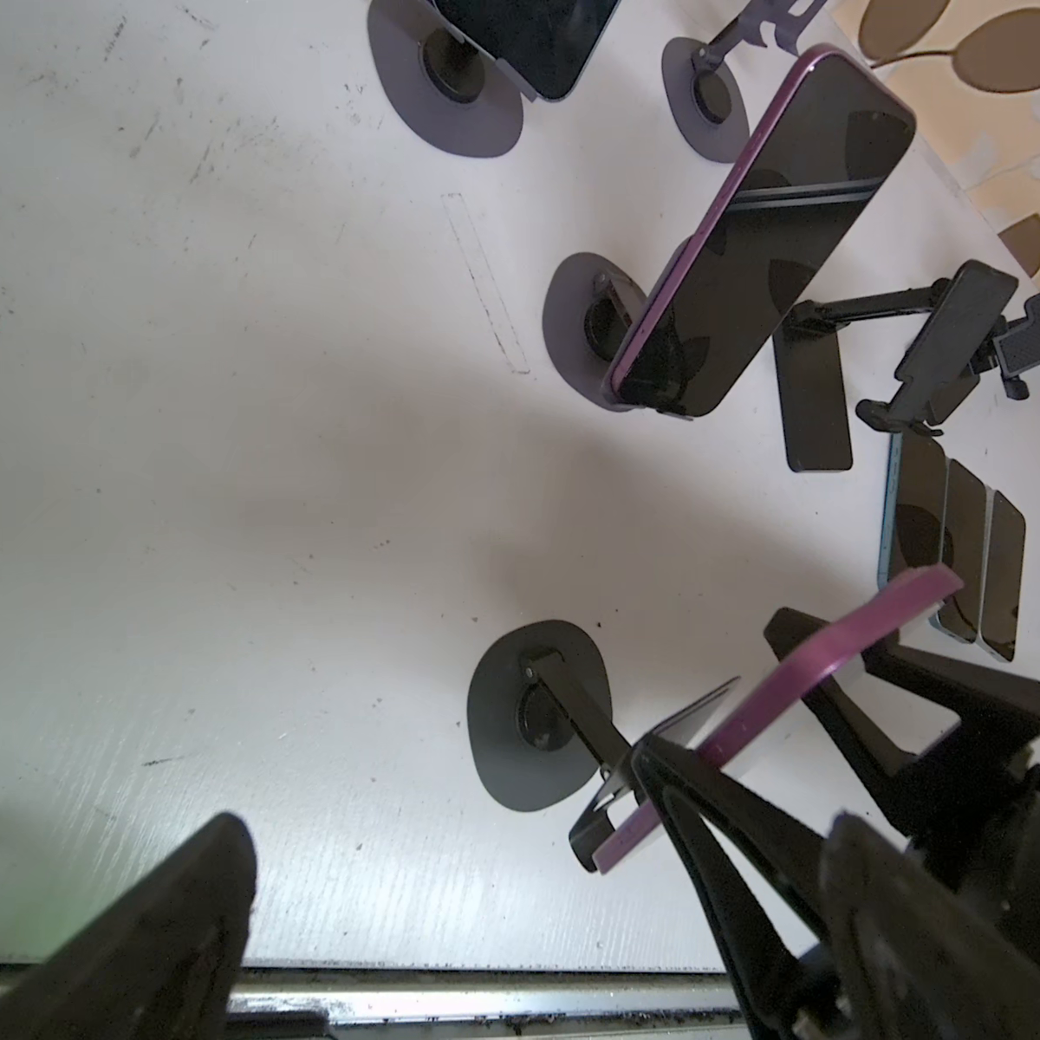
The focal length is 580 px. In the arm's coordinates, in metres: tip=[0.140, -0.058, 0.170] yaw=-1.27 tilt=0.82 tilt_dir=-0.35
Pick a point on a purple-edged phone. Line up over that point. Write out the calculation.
Purple-edged phone: at (834, 132)
Where the gripper would land: (307, 714)
Offset right in the picture ≈ 0.150 m
Offset up in the picture ≈ 0.207 m
Picture right, in the arm's axes = (cos(yaw), sin(yaw)) = (cos(-1.27), sin(-1.27)) = (0.296, -0.955)
Picture up, in the arm's axes = (-sin(yaw), cos(yaw)) = (0.955, 0.296)
Move = offset right · picture right + offset up · picture up = 0.150 · (0.296, -0.955) + 0.207 · (0.955, 0.296) = (0.242, -0.082) m
Target = tip + move = (0.140, -0.058) + (0.242, -0.082) = (0.382, -0.140) m
Distance to move = √(0.242² + (-0.082)²) = 0.256 m
Lined up before the move (within 0.02 m)? 0.256 ≥ 0.02, so no
